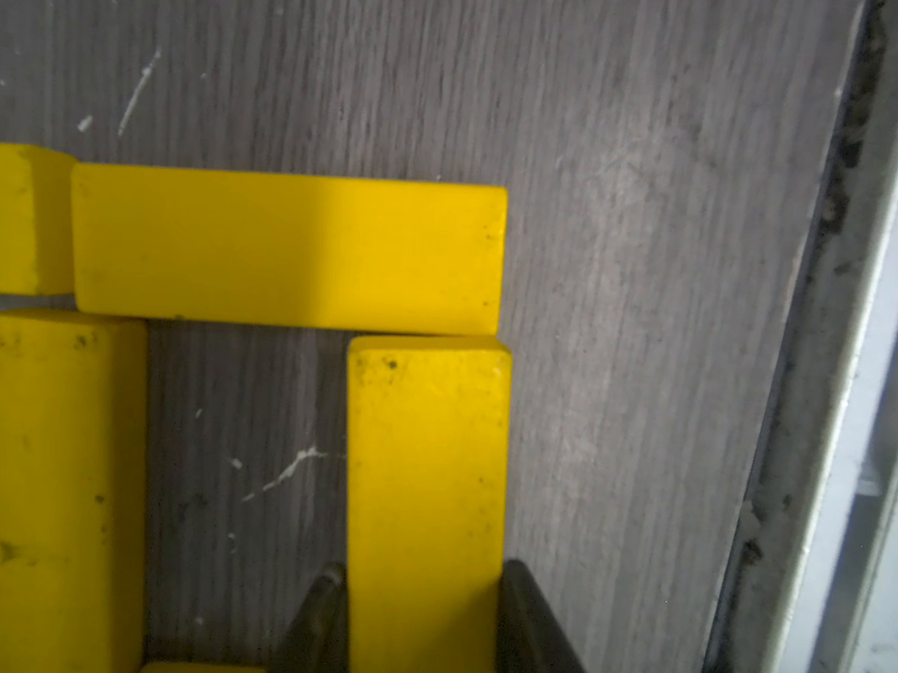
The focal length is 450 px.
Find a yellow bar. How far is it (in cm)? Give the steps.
Position in the image: (198, 245)
Edges: (74, 238), (502, 262)
Size in pixels = √((502 − 74)² + (262 − 238)²) = 429 px
Real size ≈ 8.9 cm
Depth = focal length × real size ÷ size in pixels = 450 × 8.9 ÷ 429 = 9.3 cm
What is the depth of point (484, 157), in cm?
10.3
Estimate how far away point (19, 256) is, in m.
0.10
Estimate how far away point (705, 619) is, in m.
0.12
